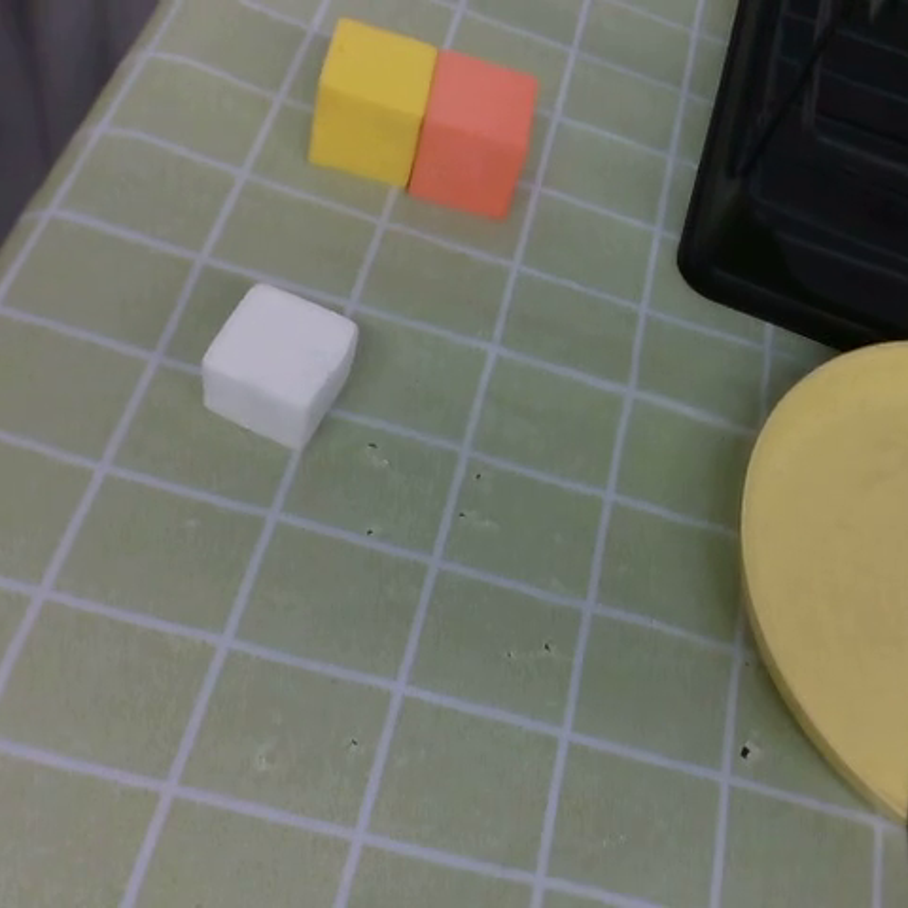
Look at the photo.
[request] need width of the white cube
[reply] Around 1.5 in across.
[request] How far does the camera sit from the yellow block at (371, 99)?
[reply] 15.3 in or so.
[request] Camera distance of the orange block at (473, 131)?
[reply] I'd estimate 15.5 in.
